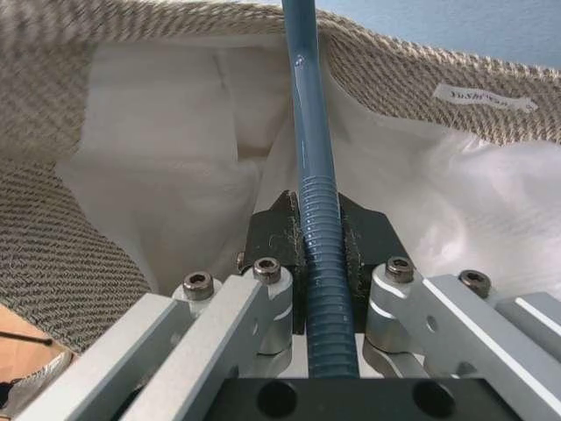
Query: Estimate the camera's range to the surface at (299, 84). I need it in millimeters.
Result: Somewhere near 193 millimeters.
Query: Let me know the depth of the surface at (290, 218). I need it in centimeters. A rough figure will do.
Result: 16 centimeters from the camera.
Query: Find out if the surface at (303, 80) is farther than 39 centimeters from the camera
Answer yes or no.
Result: no
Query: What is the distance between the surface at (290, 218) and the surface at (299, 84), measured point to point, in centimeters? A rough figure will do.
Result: Somewhere around 8 centimeters.
